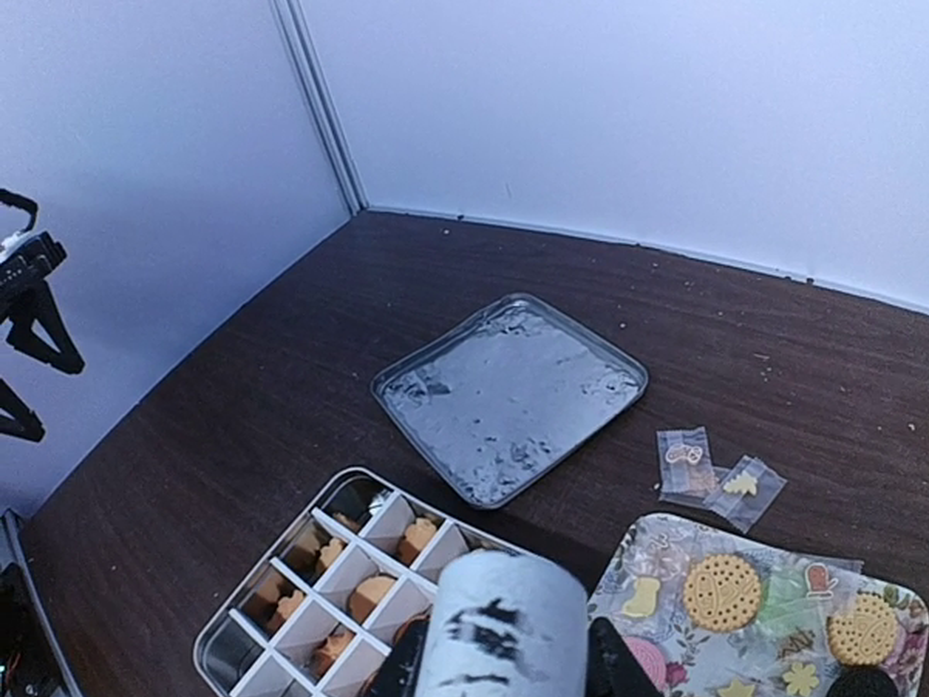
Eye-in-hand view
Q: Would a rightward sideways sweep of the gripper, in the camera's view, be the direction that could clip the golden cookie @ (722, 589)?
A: yes
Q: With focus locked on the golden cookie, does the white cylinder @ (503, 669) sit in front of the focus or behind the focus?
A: in front of the focus
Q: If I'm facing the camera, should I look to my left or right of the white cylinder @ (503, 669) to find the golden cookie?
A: left
